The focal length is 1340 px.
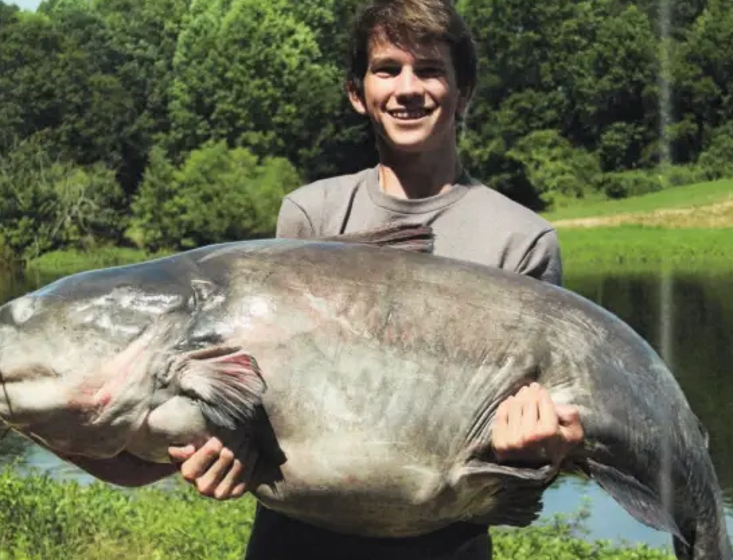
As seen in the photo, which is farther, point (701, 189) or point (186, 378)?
point (701, 189)

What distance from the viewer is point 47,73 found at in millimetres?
51374

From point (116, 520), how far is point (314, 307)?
8.88 metres

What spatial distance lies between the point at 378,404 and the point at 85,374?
559mm

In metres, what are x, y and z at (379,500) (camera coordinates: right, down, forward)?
(0.03, 0.42, 2.56)

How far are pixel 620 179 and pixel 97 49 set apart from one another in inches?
917

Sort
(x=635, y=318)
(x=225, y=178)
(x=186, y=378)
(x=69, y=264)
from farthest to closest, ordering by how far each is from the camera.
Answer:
(x=225, y=178), (x=69, y=264), (x=635, y=318), (x=186, y=378)

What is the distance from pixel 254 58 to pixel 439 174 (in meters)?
55.2

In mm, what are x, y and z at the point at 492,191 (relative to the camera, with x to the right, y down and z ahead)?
(287, -200, 3051)

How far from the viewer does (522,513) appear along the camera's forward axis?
8.79ft

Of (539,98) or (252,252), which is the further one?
(539,98)

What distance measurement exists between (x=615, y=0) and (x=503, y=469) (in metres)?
59.5

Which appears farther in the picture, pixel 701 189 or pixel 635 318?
pixel 701 189

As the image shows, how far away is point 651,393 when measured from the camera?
2.78 metres

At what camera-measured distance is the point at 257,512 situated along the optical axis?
2973 millimetres

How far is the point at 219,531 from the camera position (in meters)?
10.4

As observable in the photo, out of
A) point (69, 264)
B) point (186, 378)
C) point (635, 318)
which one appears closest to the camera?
point (186, 378)

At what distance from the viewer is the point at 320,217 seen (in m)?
3.02

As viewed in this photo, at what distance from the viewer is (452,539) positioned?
2799 millimetres

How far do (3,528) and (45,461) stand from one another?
665 cm

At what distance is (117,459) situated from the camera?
272cm

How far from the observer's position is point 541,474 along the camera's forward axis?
2.60 metres

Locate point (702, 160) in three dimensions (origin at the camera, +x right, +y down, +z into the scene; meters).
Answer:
(13.38, -4.74, 53.36)
